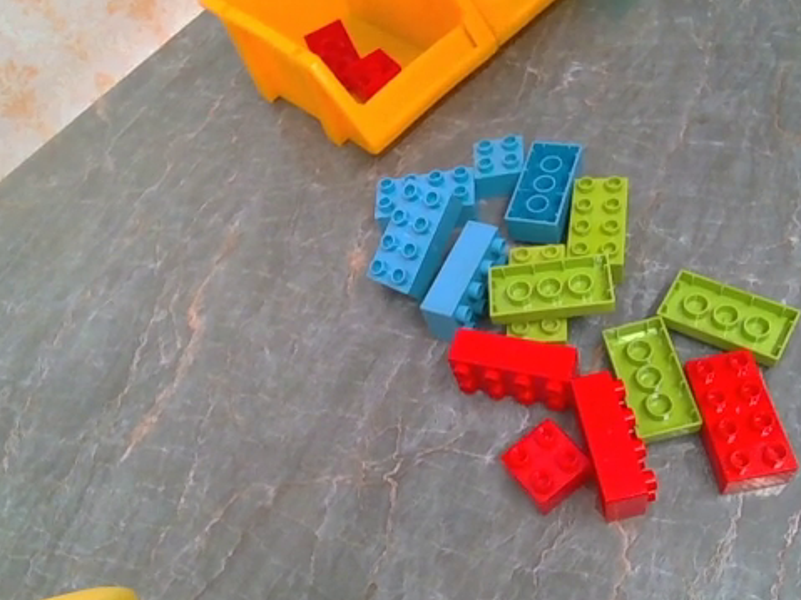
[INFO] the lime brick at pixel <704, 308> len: 6.4 cm
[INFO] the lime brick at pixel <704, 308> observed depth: 34.4 cm
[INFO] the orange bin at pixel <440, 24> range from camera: 47.0 cm
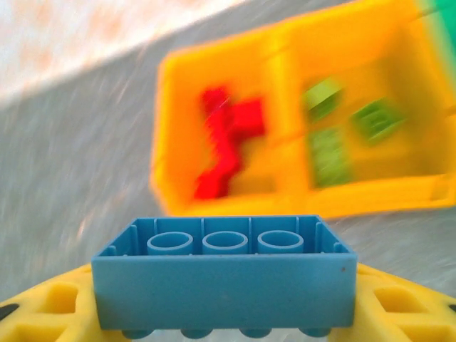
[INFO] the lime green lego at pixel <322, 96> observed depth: 27.2 cm
